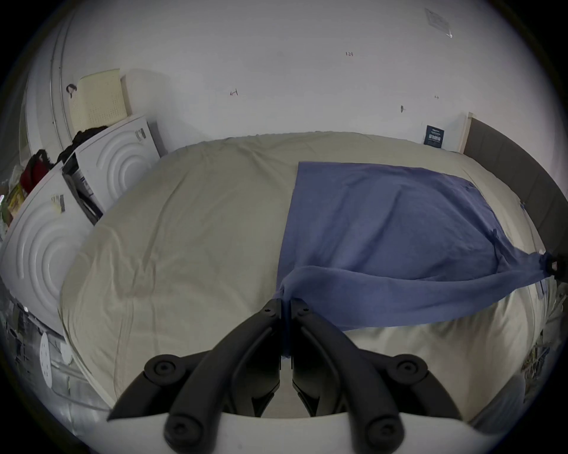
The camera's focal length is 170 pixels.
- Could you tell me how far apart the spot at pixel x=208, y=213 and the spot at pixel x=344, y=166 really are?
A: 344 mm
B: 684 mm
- A
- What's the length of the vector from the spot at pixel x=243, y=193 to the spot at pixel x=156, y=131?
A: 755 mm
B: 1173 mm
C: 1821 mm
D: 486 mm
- B
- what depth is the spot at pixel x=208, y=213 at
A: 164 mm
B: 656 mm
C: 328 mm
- C
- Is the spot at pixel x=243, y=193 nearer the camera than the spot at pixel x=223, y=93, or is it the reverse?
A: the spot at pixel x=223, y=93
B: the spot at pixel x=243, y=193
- B
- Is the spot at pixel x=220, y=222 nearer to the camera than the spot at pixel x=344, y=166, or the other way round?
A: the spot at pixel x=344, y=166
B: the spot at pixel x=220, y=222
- B
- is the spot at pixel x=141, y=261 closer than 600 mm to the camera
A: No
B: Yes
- B
